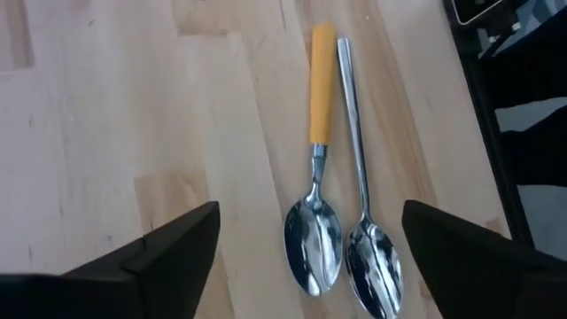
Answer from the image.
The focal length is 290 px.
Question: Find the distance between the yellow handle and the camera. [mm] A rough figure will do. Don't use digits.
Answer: Two hundred nineteen millimetres.

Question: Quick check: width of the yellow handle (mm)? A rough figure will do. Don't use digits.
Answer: Eighteen millimetres.

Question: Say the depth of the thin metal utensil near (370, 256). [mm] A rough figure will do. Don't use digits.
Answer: One hundred eighty-seven millimetres.

